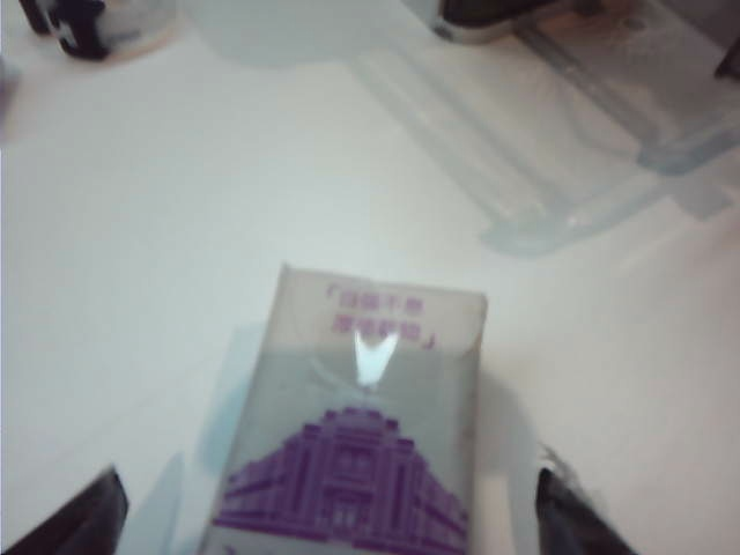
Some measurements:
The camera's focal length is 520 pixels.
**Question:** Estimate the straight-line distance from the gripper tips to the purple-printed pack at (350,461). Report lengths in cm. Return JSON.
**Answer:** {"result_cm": 0.8}

